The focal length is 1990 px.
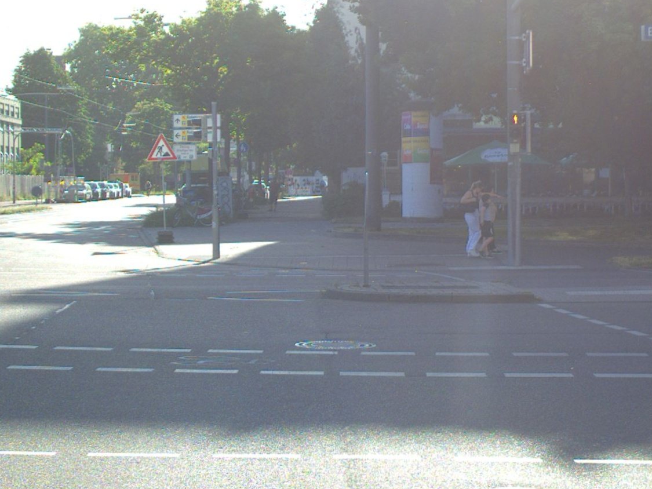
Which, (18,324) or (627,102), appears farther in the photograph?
(627,102)

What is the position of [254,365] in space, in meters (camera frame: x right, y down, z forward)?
(-0.62, 1.03, 17.02)

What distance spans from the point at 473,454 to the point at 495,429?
128 centimetres

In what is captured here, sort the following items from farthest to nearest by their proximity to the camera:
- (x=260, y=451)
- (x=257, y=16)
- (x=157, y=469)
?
(x=257, y=16)
(x=260, y=451)
(x=157, y=469)

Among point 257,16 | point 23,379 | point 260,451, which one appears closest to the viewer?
point 260,451

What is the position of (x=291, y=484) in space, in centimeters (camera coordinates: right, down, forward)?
(-18, 127, 1061)

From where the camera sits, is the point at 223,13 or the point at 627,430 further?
the point at 223,13

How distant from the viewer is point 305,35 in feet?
254

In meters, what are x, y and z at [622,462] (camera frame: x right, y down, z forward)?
(1.73, 1.26, 11.56)

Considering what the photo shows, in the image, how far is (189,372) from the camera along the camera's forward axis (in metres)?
16.4

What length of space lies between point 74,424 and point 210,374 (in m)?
3.57

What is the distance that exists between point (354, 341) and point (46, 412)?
6339mm

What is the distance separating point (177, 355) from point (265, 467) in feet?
22.9

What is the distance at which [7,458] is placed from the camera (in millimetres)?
11324

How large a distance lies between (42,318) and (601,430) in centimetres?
982

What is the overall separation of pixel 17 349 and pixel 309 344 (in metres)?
2.88

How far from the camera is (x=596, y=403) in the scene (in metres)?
14.6

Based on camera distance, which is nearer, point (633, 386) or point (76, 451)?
point (76, 451)

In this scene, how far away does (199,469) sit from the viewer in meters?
11.0

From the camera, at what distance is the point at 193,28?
7730 centimetres

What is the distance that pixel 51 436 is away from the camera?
40.6 feet

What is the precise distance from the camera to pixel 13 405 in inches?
553

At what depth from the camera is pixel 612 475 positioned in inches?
436
